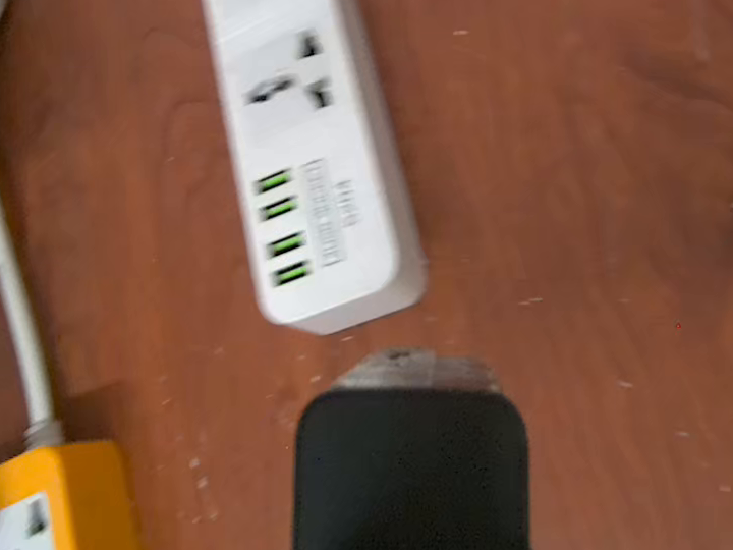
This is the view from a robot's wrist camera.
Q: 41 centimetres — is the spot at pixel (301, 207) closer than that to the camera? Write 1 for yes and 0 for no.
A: 1
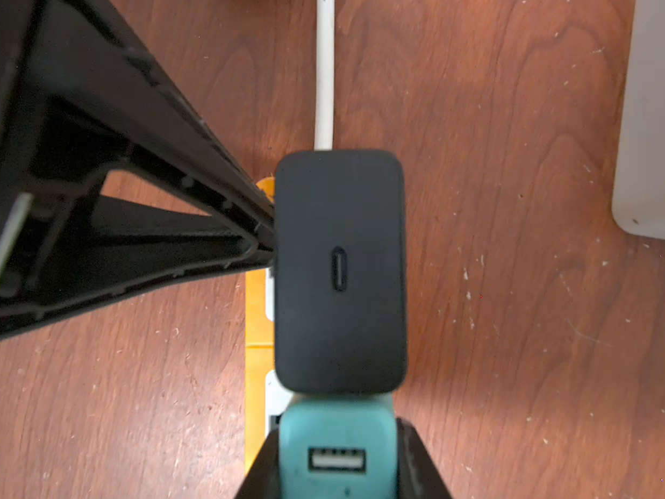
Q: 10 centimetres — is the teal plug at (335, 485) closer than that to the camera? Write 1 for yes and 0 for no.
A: 1
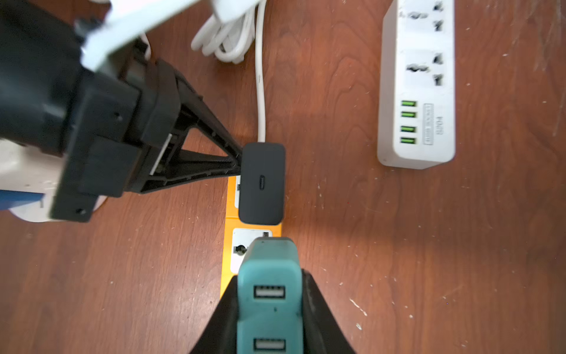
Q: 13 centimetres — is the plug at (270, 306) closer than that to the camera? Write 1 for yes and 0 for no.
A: 1
